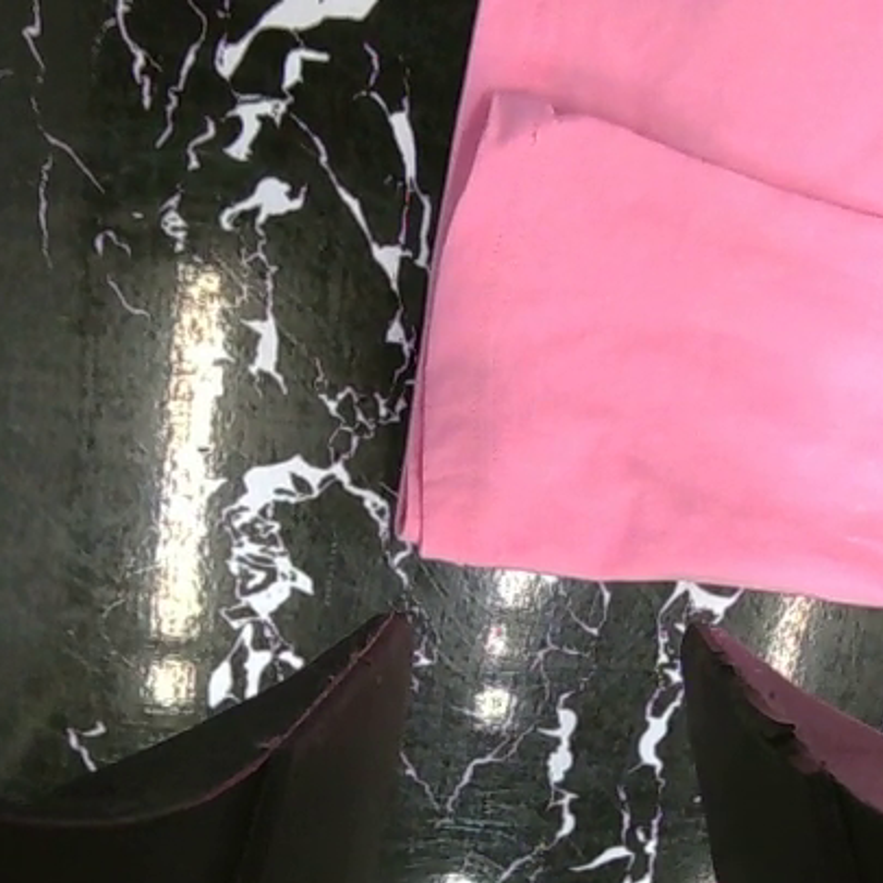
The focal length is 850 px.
To bring the tool in line with the cloth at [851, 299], nudge it right.
